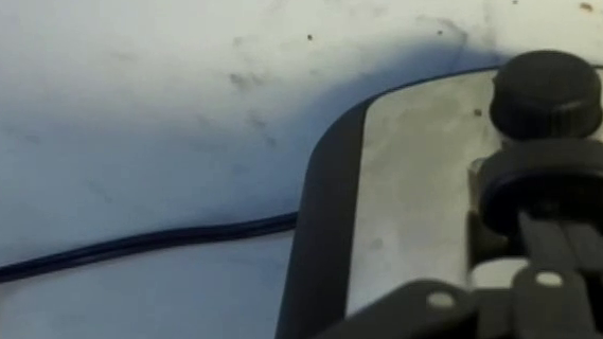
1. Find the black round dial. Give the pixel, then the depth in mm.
546,96, 180 mm
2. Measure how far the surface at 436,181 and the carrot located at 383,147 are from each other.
not found
